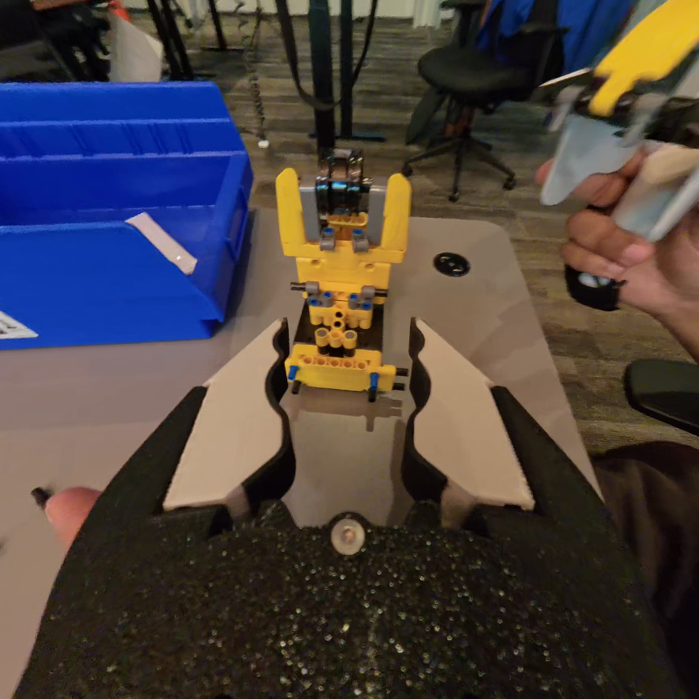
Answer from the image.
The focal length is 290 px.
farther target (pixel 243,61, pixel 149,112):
pixel 243,61
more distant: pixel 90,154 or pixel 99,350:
pixel 90,154
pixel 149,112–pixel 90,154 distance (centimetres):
7.6
